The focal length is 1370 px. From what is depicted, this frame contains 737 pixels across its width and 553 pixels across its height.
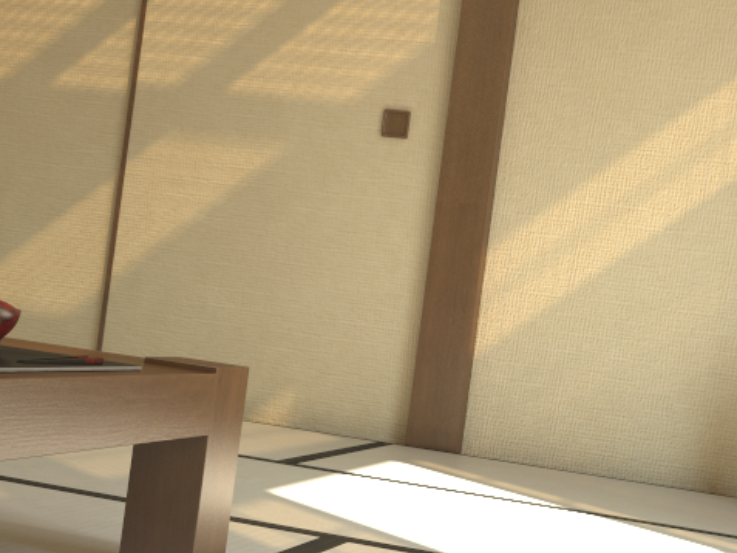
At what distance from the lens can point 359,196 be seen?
16.5ft

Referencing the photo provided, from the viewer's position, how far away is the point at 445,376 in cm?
480

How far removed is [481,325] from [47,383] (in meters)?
3.21

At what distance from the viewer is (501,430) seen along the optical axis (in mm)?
4806

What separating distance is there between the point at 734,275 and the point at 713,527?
3.95ft

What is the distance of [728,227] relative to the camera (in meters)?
4.60

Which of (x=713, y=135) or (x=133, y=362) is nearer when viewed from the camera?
(x=133, y=362)

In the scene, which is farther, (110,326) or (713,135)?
(110,326)

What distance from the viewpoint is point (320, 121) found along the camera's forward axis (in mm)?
5094

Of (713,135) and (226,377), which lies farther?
(713,135)

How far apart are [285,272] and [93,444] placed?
324 centimetres

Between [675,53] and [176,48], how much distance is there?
6.20 feet

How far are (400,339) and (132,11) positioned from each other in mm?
1682

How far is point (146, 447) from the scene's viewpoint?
2.25 metres

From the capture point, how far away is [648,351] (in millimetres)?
4657

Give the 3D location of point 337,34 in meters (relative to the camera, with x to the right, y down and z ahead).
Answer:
(-0.11, -0.89, 5.09)

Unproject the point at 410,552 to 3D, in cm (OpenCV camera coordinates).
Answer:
(8, 55, 273)

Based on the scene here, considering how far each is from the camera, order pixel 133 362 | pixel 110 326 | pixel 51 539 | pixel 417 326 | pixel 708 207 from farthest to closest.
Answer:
pixel 110 326, pixel 417 326, pixel 708 207, pixel 51 539, pixel 133 362

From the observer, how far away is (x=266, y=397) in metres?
5.10

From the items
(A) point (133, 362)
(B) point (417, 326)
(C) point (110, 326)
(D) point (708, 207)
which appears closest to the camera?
(A) point (133, 362)

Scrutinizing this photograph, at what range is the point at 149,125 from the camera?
531cm

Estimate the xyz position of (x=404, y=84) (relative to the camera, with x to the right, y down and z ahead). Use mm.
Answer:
(131, -699, 5001)

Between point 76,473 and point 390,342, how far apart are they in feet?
6.19
